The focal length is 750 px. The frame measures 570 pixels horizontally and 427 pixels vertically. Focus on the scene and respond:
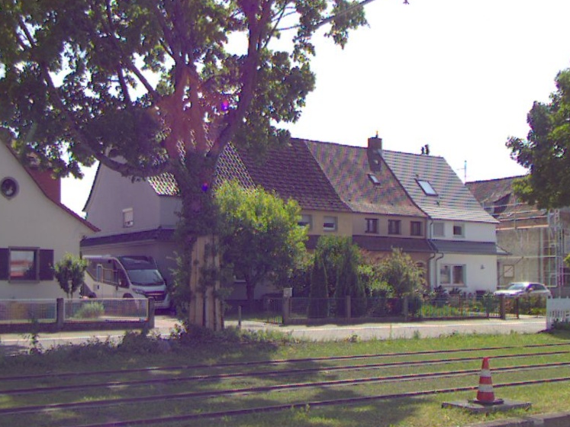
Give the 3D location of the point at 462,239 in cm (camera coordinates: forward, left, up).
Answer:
(5077, -1128, -170)

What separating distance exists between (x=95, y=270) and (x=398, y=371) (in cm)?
2584

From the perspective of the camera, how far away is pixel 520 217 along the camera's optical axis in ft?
182

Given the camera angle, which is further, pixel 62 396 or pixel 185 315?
pixel 185 315

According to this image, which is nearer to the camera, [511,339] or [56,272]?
[511,339]

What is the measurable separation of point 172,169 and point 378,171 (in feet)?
112

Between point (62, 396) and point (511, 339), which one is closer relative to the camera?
point (62, 396)

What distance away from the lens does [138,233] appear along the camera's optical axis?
37.3 meters

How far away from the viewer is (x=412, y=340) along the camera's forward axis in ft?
60.4

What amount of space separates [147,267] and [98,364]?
23.1 meters

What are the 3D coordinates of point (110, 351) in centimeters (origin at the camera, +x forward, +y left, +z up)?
(1398, 335, -253)

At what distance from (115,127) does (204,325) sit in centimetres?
482

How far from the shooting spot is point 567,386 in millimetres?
10428

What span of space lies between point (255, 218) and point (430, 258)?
18524 millimetres

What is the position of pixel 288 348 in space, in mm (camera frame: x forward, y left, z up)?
(15826, -65, -2744)

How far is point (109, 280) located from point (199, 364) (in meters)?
22.5

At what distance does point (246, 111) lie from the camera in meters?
19.6

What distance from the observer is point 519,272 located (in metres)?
57.4

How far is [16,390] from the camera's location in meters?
9.83

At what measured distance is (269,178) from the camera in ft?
143

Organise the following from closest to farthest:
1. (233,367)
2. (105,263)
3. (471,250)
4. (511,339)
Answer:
(233,367) → (511,339) → (105,263) → (471,250)

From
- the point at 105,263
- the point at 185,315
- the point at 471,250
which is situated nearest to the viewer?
the point at 185,315

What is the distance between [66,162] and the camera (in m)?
22.5
